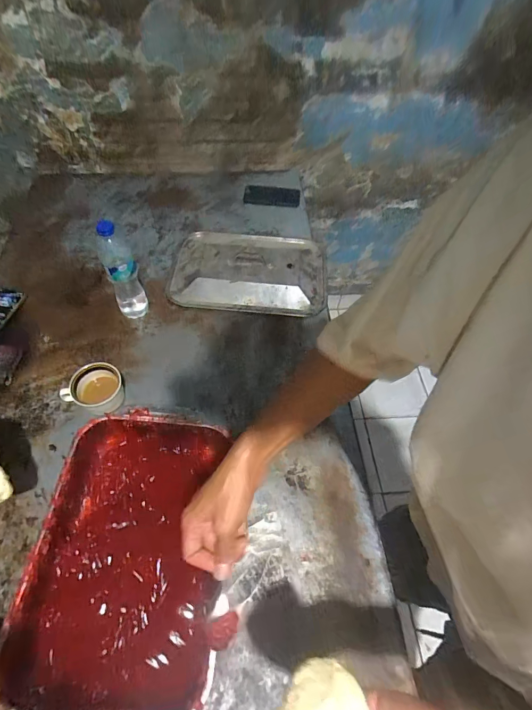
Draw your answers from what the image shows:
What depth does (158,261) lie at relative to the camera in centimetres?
93.4

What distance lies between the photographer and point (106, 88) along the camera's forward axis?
39.81 inches

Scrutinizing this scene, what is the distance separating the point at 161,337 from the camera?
0.791 metres

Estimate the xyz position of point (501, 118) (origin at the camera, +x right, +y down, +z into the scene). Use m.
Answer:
(0.696, -0.699, 1.135)

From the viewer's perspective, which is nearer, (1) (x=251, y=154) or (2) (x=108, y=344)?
(2) (x=108, y=344)

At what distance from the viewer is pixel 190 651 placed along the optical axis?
0.495m

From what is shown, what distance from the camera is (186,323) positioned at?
0.829 meters

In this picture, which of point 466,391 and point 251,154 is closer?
point 466,391

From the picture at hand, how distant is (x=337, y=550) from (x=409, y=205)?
125.7 centimetres

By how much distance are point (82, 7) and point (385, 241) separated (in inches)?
46.21

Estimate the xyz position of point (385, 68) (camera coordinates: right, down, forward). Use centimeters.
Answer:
(31.4, -75.5, 100.7)

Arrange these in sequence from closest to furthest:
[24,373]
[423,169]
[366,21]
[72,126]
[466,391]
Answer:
[466,391], [24,373], [366,21], [72,126], [423,169]

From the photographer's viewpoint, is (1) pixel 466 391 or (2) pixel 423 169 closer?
(1) pixel 466 391

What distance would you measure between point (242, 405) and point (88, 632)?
413mm

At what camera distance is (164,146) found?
113.3 cm

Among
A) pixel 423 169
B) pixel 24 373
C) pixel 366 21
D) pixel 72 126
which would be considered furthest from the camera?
pixel 423 169

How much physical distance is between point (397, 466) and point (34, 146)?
166.0 cm

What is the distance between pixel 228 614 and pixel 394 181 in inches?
52.88

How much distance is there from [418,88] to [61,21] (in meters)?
0.910

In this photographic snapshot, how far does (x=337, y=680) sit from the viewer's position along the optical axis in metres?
0.309

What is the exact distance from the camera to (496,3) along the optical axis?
34.73 inches

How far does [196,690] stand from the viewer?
0.473 metres

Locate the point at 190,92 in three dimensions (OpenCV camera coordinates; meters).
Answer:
(-0.220, -0.759, 1.087)
